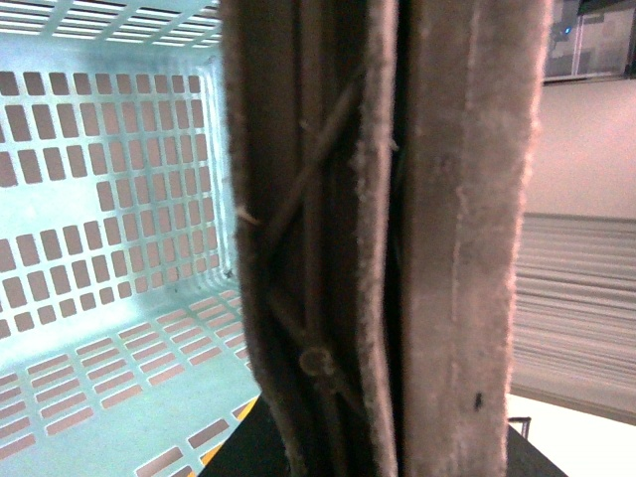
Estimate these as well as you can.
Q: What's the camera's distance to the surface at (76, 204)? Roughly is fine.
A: 29 cm
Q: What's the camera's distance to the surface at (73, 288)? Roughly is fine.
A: 30 cm
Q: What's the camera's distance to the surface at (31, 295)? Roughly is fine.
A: 29 cm
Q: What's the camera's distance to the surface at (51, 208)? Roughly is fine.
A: 28 cm
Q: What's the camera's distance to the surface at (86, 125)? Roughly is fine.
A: 28 cm
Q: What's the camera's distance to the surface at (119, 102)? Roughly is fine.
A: 29 cm
